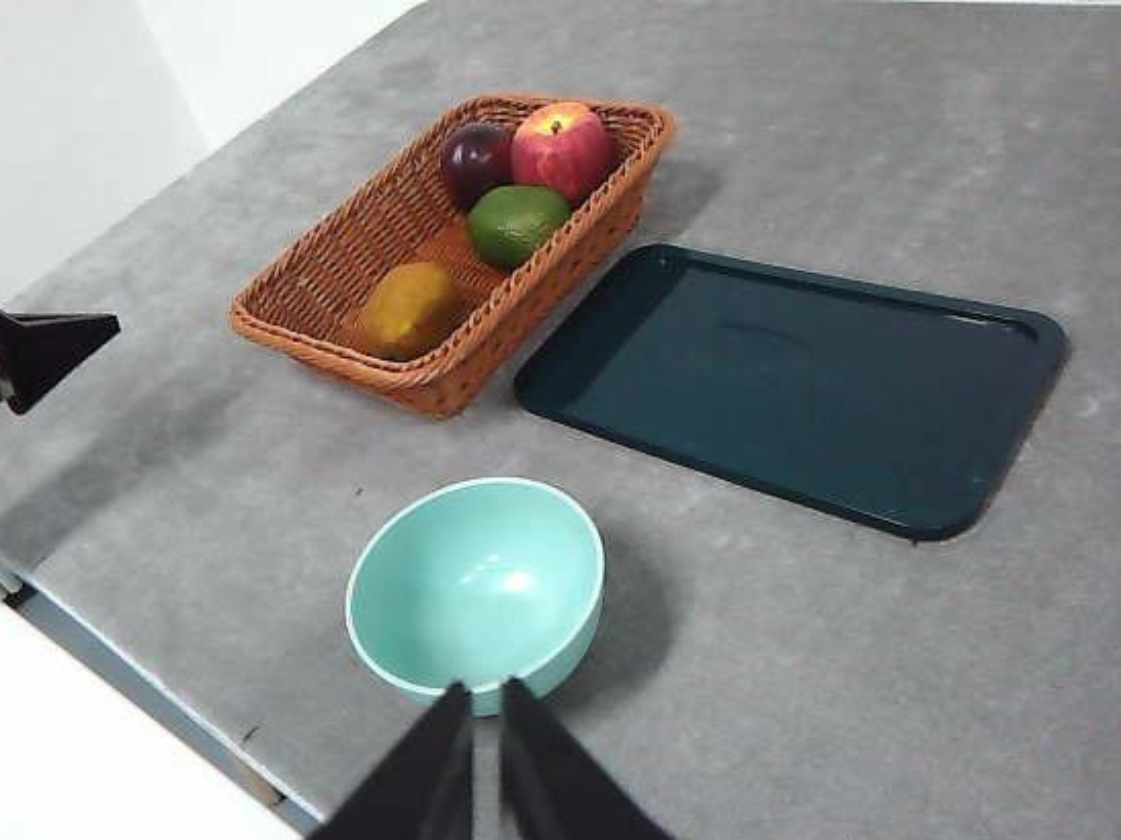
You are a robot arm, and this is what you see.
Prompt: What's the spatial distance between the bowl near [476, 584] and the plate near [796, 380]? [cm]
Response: The distance is about 21.3 cm.

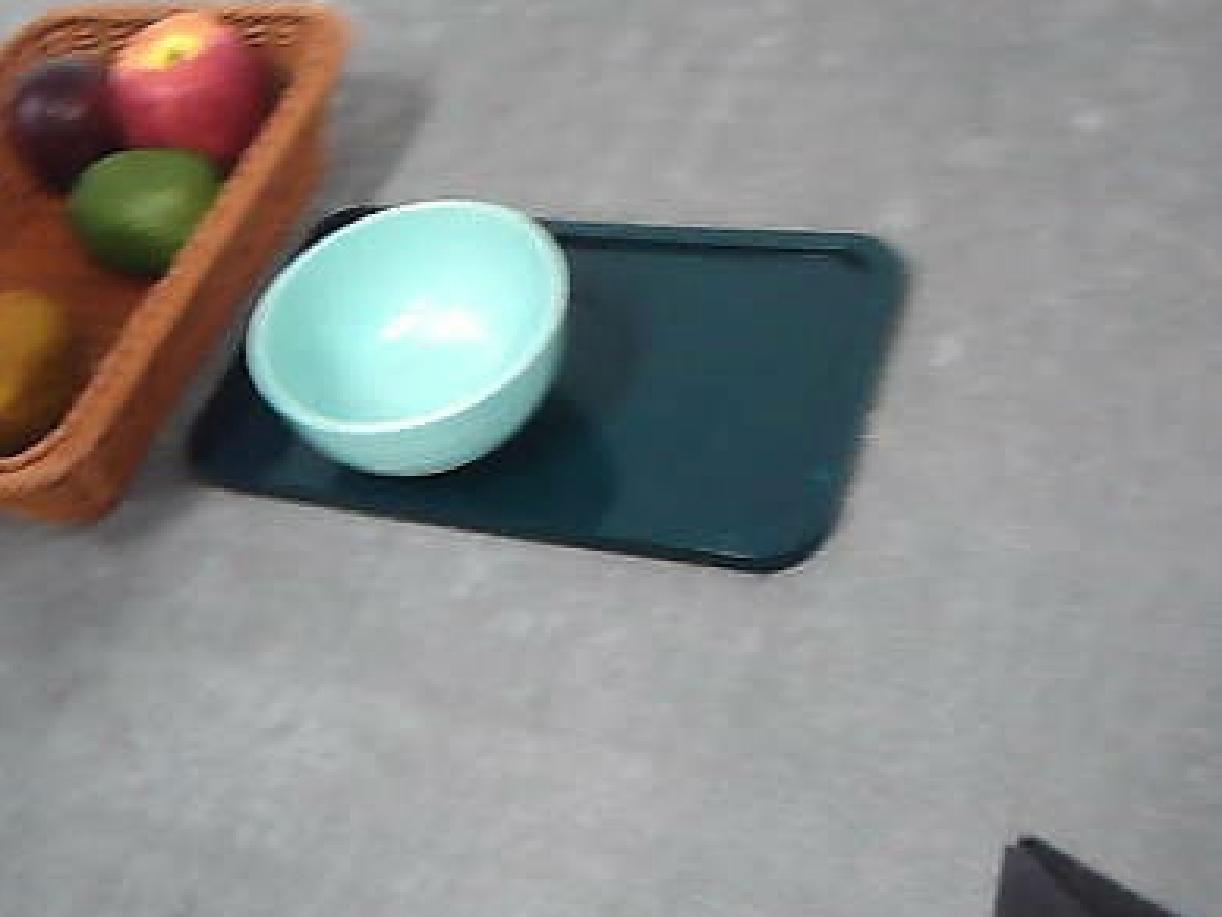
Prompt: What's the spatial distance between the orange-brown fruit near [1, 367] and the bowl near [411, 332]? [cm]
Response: The distance is about 16.5 cm.

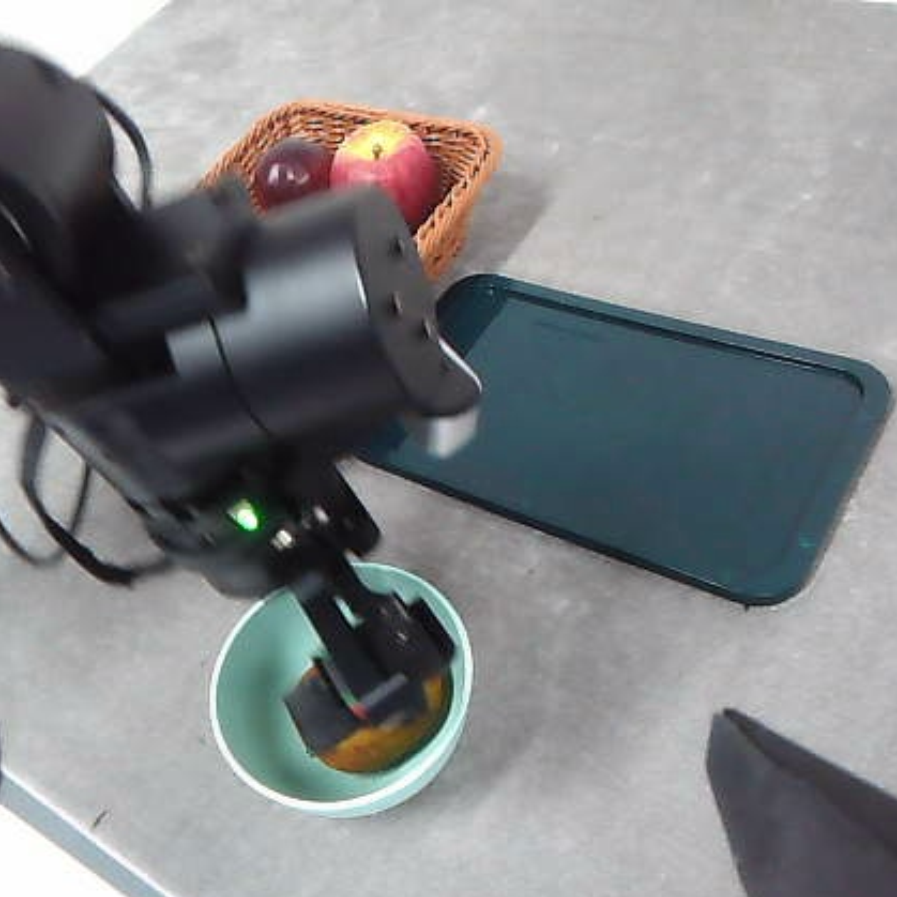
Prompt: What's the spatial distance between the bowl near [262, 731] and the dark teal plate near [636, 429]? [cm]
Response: The distance is about 26.3 cm.

